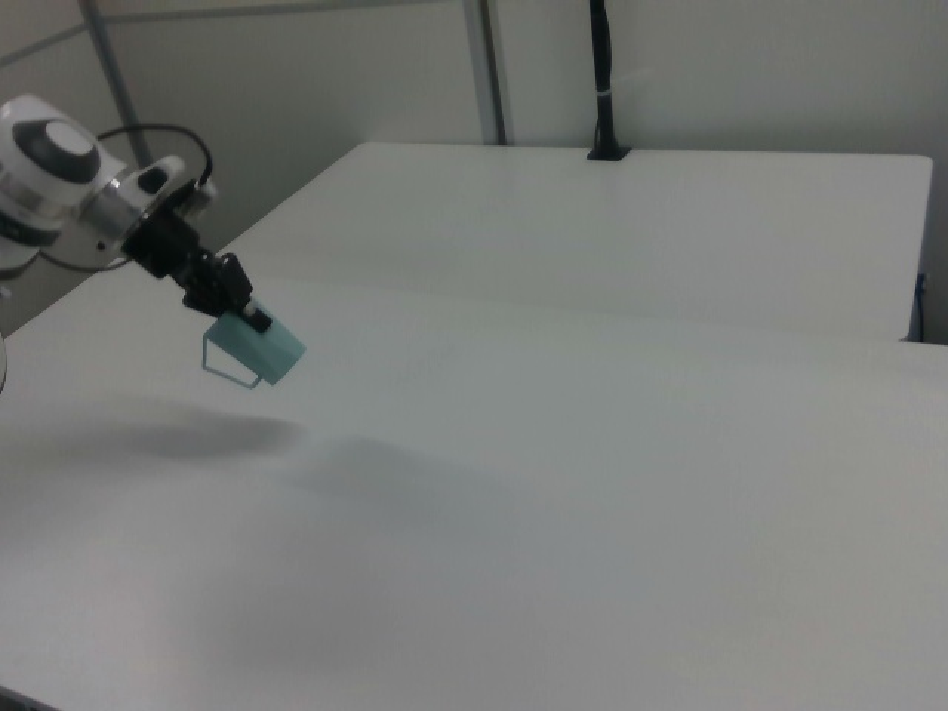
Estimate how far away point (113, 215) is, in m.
1.005
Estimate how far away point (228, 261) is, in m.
1.040
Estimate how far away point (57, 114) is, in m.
0.995
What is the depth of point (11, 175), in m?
0.894
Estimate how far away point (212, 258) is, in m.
1.037
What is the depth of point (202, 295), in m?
1.081
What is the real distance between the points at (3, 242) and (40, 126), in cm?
12.4
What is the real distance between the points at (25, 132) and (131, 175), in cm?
13.6
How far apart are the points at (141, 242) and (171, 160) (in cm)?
9.8
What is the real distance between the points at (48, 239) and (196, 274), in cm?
16.4
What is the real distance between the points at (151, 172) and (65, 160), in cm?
11.0
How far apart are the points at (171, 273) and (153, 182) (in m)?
0.120
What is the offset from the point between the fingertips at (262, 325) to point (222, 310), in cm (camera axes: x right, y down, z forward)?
-4.6, -1.8, -1.0
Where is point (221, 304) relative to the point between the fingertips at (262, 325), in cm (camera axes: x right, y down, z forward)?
-4.6, -2.4, -1.9
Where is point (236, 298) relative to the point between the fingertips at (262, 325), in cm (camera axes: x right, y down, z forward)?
-2.1, -3.0, -4.3
